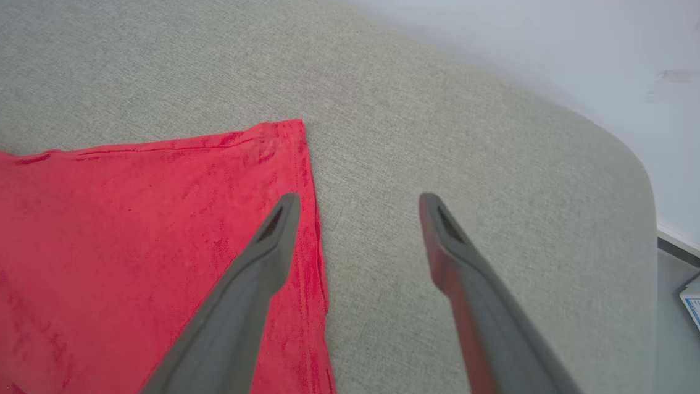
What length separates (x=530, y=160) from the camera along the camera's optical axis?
0.303 metres

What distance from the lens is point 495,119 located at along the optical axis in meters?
0.317

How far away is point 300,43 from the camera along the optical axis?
0.311 metres

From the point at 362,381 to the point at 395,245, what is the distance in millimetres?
101

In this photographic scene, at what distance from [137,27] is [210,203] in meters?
0.208

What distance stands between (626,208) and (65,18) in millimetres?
615

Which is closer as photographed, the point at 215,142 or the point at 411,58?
the point at 215,142

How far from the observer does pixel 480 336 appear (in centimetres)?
6.3

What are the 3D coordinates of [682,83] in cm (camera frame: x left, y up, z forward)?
(-45.8, 15.5, 37.4)

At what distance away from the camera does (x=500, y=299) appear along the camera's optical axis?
68 mm

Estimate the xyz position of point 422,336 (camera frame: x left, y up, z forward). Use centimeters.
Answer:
(-5.5, -10.6, 23.1)

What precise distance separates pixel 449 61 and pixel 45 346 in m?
0.444

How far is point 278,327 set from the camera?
21.7cm

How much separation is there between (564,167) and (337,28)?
29.3 centimetres

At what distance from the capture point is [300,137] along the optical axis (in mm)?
263

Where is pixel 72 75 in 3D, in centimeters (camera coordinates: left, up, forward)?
(25.0, 11.0, 26.0)

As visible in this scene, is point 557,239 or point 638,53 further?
point 638,53

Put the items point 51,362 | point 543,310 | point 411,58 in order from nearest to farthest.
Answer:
point 51,362 → point 543,310 → point 411,58

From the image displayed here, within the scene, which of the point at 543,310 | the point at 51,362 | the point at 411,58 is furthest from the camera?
the point at 411,58

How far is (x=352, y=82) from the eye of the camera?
0.301m

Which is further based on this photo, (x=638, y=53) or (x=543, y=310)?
(x=638, y=53)

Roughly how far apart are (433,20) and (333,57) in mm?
248

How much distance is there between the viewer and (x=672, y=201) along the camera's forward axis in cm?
54.8
